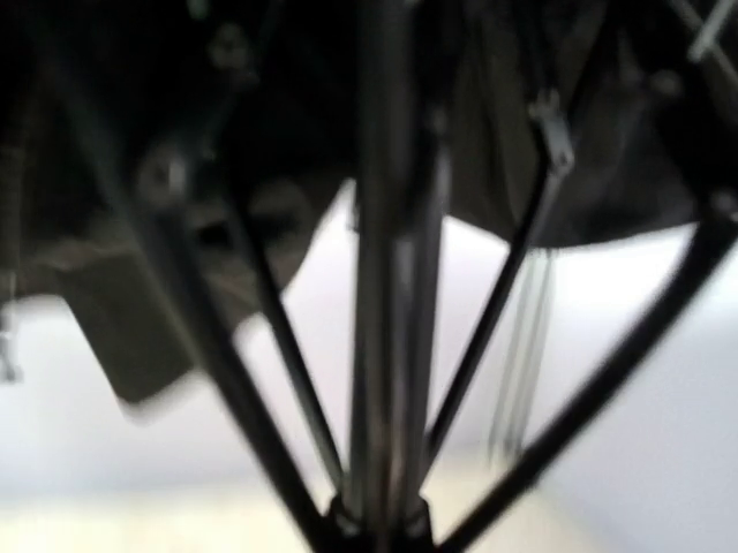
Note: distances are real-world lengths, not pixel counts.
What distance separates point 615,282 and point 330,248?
29.3 cm

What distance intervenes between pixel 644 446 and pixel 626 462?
0.032 m

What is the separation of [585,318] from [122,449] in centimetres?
51.1

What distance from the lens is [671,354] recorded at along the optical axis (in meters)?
0.514

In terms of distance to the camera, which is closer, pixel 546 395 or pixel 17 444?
pixel 17 444

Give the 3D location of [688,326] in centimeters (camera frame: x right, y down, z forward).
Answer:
(29.8, 4.5, 49.7)

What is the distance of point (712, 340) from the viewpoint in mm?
474

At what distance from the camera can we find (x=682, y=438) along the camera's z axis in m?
0.502

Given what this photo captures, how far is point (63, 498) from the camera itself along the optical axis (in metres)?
0.513

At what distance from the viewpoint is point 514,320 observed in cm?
69.8

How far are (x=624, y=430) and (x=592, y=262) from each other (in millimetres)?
180

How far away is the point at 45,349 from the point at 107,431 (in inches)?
4.27

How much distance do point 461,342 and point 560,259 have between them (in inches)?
5.96

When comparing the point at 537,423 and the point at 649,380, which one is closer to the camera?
the point at 649,380

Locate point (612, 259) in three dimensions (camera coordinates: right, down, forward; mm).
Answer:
(257, -18, 578)

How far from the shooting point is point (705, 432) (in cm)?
47.9

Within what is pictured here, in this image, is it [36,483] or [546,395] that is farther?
[546,395]

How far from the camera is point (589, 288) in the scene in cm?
60.9

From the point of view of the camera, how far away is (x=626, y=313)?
1.851 feet

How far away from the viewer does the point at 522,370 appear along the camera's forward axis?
2.336 ft

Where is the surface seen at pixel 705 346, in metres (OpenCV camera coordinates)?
(0.305, 0.062, 0.480)
